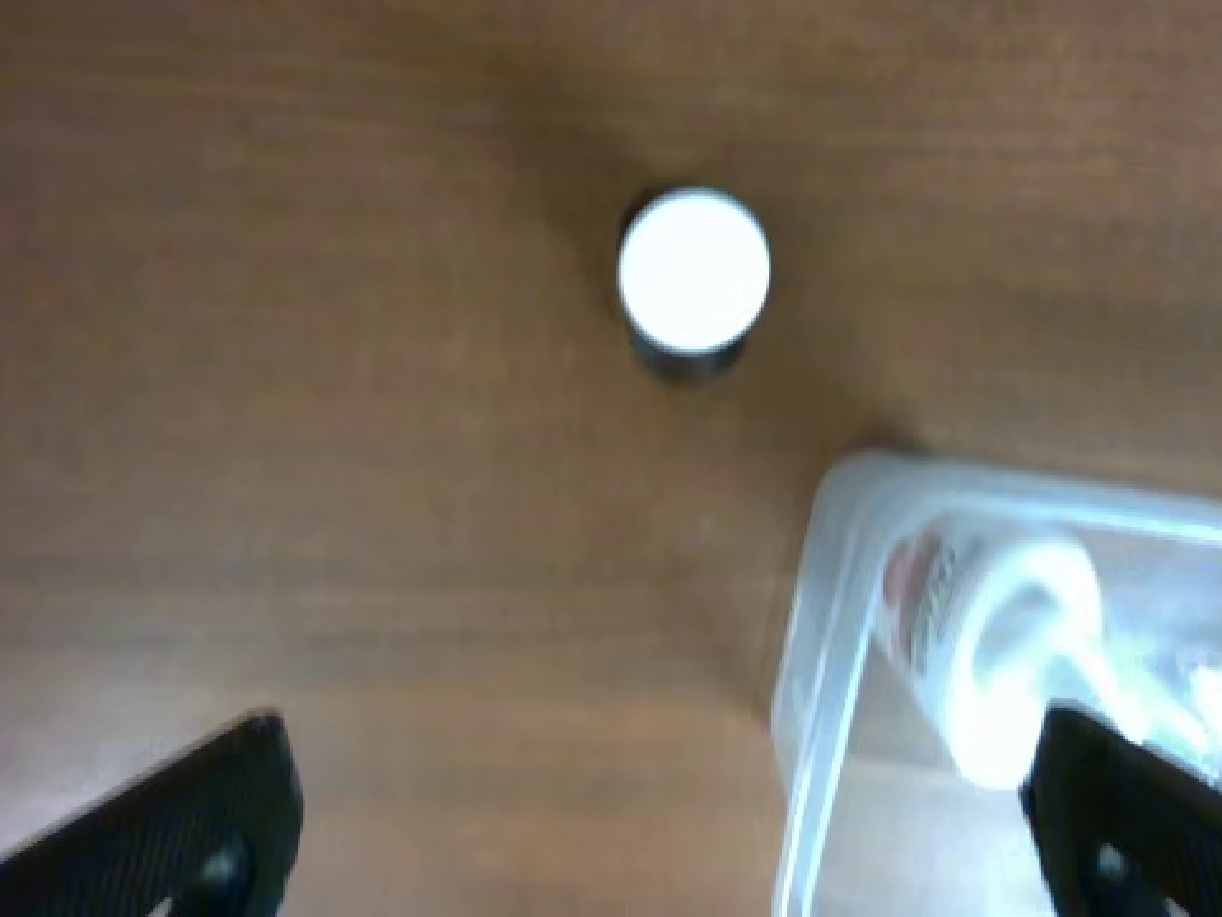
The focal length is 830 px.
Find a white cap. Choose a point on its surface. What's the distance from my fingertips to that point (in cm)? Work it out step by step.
Where the fingertips would meet: at (663, 753), depth ≈ 9.5 cm
White cap: at (696, 255), depth ≈ 16.0 cm
Forward = object depth − fingertip depth = 16.0 − 9.5 = 6.5 cm
Right of the fingertips ≈ 0.6 cm
Down from the fingertips ≈ -7.3 cm
Straight-line distance = √(forward² + right² + down²) = √(6.5² + 0.6² + (-7.3)²) = 9.8 cm
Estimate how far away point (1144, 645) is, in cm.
29.5
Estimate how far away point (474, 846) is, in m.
0.305
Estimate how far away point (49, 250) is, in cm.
26.8
